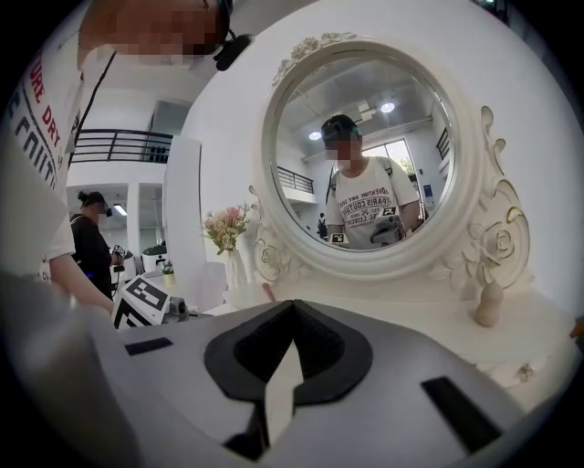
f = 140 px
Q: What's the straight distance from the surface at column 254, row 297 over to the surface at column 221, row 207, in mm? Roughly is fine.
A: My estimate is 480 millimeters.
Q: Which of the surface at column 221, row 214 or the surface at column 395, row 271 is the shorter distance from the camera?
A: That would be the surface at column 395, row 271.
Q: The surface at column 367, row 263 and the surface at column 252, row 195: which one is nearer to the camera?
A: the surface at column 367, row 263
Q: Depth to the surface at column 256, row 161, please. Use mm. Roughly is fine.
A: It's 402 millimeters away.
